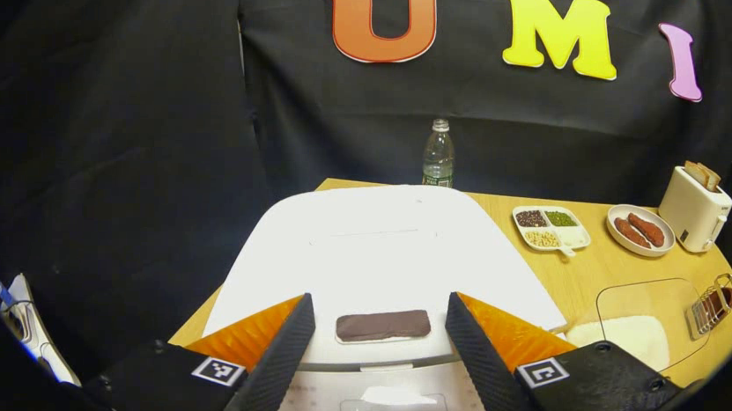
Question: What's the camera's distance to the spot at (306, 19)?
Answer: The spot at (306, 19) sits about 56 cm away.

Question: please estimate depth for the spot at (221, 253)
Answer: 75 cm.

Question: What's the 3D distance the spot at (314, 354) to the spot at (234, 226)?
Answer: Around 72 cm.

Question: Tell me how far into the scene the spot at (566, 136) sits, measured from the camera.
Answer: About 57 cm.

